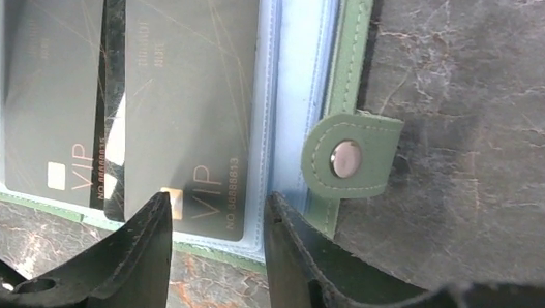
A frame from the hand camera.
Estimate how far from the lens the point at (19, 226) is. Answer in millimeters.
Looks like 195 mm.

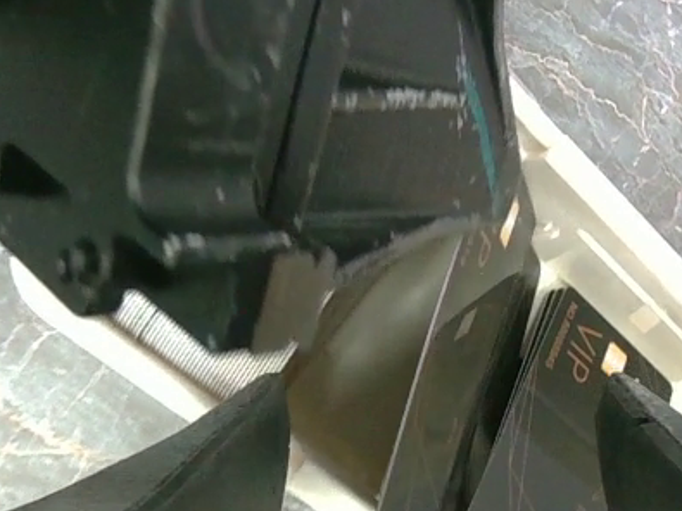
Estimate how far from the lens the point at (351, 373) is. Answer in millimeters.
Looks like 172 mm.

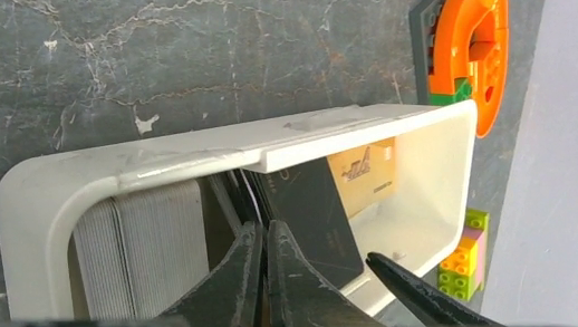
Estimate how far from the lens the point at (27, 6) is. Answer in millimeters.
Looks like 147 mm.

